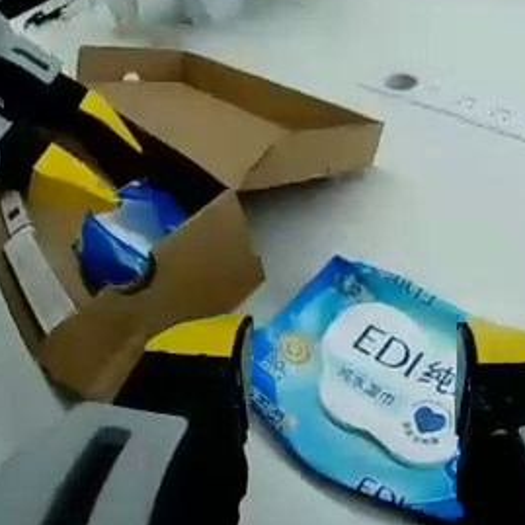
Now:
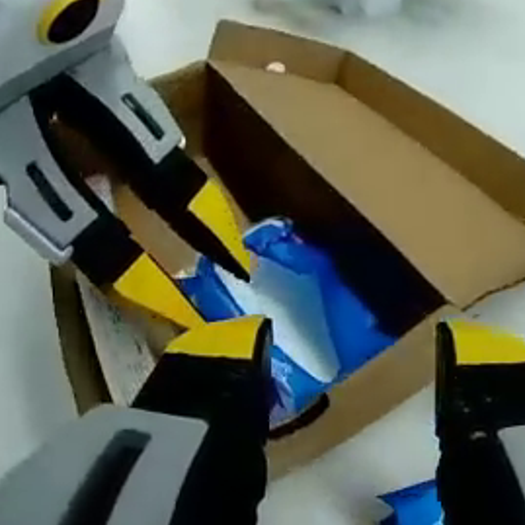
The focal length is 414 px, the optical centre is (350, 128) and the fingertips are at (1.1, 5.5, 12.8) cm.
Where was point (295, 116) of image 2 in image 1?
[148, 110]
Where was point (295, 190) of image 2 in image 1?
[145, 156]
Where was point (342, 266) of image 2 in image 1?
[179, 197]
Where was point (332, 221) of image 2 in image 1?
[175, 173]
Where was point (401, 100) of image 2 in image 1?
[229, 81]
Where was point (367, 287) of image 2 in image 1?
[192, 203]
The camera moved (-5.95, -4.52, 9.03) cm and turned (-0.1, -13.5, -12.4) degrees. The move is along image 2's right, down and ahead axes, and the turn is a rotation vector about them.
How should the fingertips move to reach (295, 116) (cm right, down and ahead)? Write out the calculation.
In image 1: (148, 110)
Lens distortion: too large to triangulate
Depth ≈ 29.4 cm
Right of the camera = (x - centre x) * depth / focal length = (295 - 350) * 29.4 / 414 = -3.9 cm
Down from the camera = (y - centre y) * depth / focal length = (116 - 128) * 29.4 / 414 = -0.9 cm
Offset = (right, down, depth) - fingertips = (-3.9, -0.9, 29.4) - (1.1, 5.5, 12.8) = (-5.0, -6.4, 16.6) cm
Between the fingers? no
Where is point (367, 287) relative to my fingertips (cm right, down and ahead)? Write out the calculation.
In image 1: (192, 203)
Lens distortion: large, but it has little effect on this depth
Without the rotation = (192, 203) rotated by (0.1, 13.5, 12.4) degrees = (284, 174)
Shift in y = 174 - 287 = -113 px
Pixels from centre = 174 - 128 = 46 px
Depth = (focal length * move down - pixels from centre * move ahead) / shift = (414 * (-4.52) - 46 * 9.03) / (-113) = (-1871.28 - 415.38) / (-113) = -2286.66 / (-113) = 20.2 cm
Right of the camera ≈ 0.9 cm
Down from the camera ≈ 8.2 cm
Offset = (right, down, depth) - fingertips = (0.9, 8.2, 20.2) - (1.1, 5.5, 12.8) = (-0.2, 2.7, 7.4) cm
Between the fingers? no
